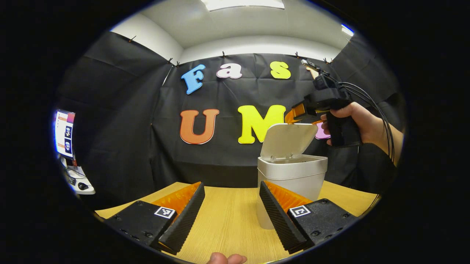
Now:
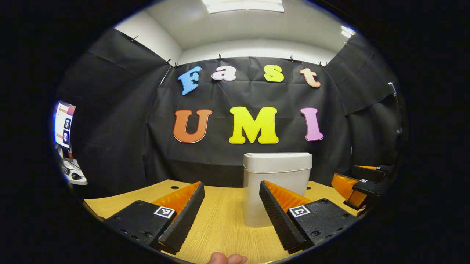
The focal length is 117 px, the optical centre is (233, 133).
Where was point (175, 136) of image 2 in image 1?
[182, 138]
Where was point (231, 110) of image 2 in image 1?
[239, 109]
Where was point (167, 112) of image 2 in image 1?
[172, 112]
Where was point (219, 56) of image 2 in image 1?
[223, 53]
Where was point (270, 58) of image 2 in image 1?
[275, 55]
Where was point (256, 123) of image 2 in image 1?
[266, 122]
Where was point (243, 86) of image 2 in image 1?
[250, 84]
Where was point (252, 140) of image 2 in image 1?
[261, 140]
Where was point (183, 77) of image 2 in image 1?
[187, 76]
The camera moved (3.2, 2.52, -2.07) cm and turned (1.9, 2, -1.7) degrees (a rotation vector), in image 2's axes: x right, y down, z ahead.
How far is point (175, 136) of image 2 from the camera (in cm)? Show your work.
Match in image 1: (182, 138)
Lens distortion: too large to triangulate
Estimated depth ~ 77.0 cm
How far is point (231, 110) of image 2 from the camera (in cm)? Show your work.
Match in image 1: (239, 109)
Lens distortion: small
With the camera's turn undone = (239, 109) rotated by (-1.9, -2, 1.7) degrees = (236, 113)
Shift in x = 236 - 231 = 5 px, too small to triangulate
Estimated depth ~ 79.4 cm
